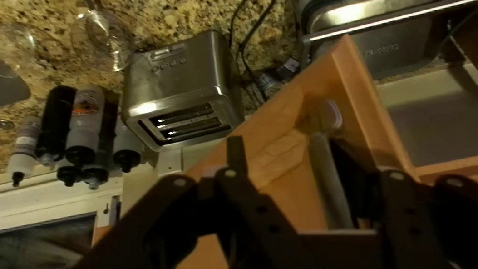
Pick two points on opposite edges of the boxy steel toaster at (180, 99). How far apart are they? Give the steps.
Real span ≈ 24.5 cm
Edge pixels: (164, 46), (195, 143)
Span in the image = √((195 − 164)² + (143 − 46)²) = 102 px
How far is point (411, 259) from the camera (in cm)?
7.5
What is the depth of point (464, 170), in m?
0.407
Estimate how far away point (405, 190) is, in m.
0.110
